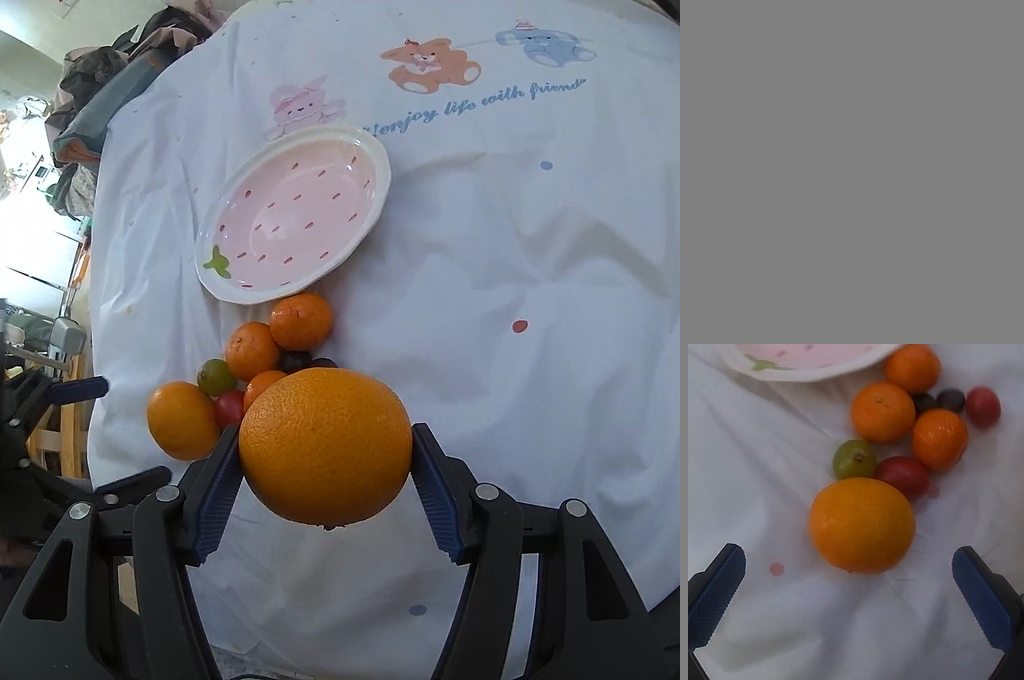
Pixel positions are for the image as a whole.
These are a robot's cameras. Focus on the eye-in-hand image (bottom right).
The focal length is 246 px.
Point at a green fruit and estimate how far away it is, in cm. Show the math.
Pixel: (854, 458)
Edge pixels: (832, 460), (876, 457)
Size in the image = √((876 - 832)² + (460 - 457)²) = 44 px
Physical size ≈ 2.8 cm
Depth = focal length · physical size / size in the image = 246 · 2.8 / 44 = 15.7 cm
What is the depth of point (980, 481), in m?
0.159
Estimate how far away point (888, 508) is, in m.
0.122
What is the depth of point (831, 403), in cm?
17.8
